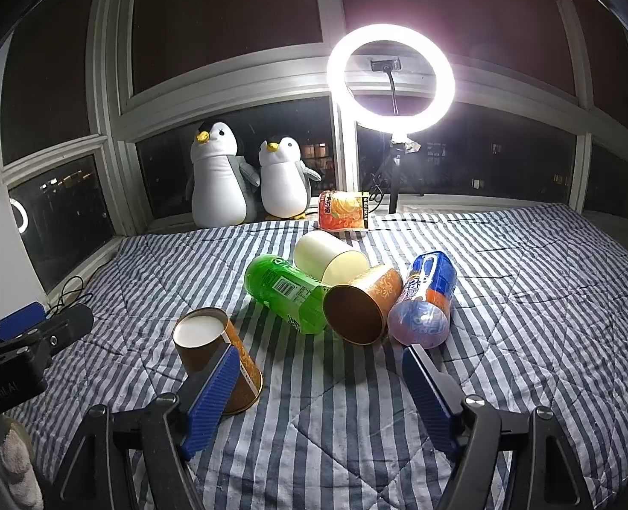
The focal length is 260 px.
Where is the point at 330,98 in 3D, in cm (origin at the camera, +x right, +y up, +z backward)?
(4.1, 41.3, -60.5)

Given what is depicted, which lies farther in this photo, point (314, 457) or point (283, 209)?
point (283, 209)

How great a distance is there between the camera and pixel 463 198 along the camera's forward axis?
0.686 m

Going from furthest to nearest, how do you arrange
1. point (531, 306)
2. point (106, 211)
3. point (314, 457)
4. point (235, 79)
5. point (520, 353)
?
point (106, 211) → point (235, 79) → point (531, 306) → point (520, 353) → point (314, 457)

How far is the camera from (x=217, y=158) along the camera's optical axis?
0.587 m

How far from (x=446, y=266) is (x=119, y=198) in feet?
3.074

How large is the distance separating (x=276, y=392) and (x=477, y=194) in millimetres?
796

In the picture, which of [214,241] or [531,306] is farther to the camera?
[214,241]

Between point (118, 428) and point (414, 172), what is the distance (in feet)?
2.583

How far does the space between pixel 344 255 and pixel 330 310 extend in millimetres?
71

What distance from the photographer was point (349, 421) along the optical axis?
0.639 feet

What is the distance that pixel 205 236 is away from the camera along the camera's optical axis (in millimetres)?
597

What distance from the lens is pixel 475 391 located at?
0.195 m

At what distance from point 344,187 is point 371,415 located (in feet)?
1.960

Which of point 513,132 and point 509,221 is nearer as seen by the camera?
point 509,221

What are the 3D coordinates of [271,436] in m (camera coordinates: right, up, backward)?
(-0.038, -0.155, -0.186)

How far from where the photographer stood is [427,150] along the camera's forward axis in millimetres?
656

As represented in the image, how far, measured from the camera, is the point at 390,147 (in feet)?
1.938

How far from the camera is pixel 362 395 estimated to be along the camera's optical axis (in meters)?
0.217

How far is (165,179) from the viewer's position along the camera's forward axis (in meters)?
0.754

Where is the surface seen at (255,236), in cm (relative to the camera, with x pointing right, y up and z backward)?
(-12.9, 4.2, -57.3)

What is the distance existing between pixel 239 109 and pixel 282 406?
708mm

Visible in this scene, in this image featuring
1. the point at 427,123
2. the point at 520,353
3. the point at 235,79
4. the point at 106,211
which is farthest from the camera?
the point at 106,211
